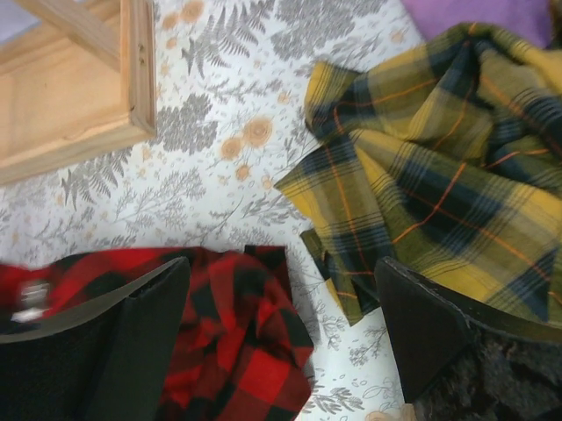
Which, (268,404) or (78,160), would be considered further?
(78,160)

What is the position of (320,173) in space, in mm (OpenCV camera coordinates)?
(31, -36, 299)

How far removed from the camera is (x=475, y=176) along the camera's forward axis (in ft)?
0.834

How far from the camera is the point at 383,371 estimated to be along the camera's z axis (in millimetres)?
336

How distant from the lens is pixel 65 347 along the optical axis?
65 millimetres

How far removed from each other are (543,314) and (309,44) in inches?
14.66

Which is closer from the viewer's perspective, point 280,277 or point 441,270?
point 441,270

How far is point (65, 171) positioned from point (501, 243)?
610 millimetres

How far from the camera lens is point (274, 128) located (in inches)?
16.71

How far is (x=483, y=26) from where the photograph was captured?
24.5cm

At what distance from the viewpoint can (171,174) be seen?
0.474m

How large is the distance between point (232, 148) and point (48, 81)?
418 mm

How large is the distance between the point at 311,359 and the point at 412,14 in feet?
1.275

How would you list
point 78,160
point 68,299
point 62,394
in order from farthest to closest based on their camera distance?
point 78,160, point 68,299, point 62,394

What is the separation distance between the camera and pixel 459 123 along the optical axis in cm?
27.5

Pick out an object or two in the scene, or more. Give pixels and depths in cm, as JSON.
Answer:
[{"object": "yellow shirt", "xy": [438, 175], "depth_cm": 26.9}]

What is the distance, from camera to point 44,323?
74 millimetres

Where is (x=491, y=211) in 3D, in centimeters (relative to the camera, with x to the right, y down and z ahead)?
(15.1, -0.2, 24.8)
